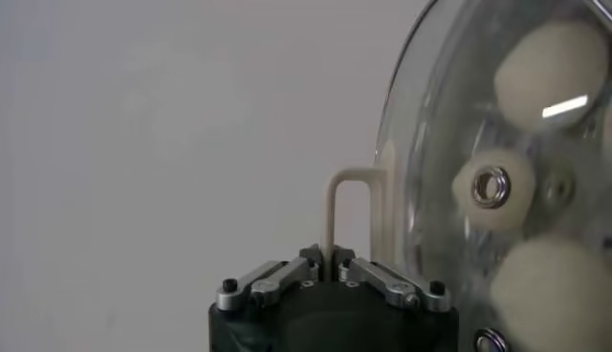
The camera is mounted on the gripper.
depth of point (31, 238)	20 in
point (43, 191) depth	20 in
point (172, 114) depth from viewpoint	21 in
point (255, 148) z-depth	21 in
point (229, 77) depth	21 in
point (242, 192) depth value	20 in
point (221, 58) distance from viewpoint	21 in
